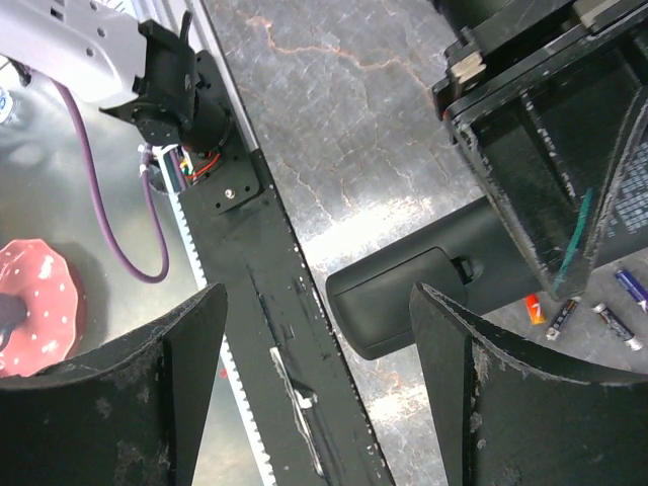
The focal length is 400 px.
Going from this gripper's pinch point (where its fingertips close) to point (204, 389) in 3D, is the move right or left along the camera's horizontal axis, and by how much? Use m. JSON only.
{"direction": "left", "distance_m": 0.034}

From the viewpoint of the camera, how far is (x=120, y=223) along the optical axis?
0.501m

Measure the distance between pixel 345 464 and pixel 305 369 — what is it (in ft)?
0.316

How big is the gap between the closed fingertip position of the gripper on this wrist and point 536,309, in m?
0.259

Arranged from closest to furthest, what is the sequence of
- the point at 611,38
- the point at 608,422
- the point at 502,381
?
the point at 608,422, the point at 502,381, the point at 611,38

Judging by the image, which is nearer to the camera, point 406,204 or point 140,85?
point 140,85

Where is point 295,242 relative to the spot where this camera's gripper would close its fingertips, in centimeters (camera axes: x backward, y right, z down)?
(-26.8, -2.6, -1.9)

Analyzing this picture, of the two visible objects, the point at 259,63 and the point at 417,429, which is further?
the point at 259,63

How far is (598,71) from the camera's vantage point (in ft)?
0.408

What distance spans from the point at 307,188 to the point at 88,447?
1.214 ft

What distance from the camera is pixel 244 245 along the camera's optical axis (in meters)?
0.435

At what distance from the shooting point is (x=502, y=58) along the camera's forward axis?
0.428 feet

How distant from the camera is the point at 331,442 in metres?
0.383

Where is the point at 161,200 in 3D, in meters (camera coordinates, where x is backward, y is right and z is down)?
(-0.483, -0.197, -0.052)

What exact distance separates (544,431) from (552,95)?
110mm

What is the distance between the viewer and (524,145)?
13.4 centimetres

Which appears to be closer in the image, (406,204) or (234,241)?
(406,204)

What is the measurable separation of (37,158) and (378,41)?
1.642ft

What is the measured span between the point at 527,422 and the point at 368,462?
350 millimetres

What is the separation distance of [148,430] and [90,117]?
1.889 ft

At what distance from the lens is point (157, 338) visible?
0.093 m

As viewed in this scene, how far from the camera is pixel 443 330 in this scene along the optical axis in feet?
0.364

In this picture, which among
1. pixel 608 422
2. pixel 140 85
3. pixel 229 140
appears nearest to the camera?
pixel 608 422

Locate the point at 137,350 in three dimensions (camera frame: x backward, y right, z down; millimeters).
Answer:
(-86, -40, 23)

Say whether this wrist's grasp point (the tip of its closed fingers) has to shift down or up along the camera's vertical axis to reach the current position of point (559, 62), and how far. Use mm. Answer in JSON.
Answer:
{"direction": "up", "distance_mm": 75}

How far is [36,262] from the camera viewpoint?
516 mm

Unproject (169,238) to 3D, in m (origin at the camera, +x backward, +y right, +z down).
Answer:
(-0.473, -0.183, -0.006)
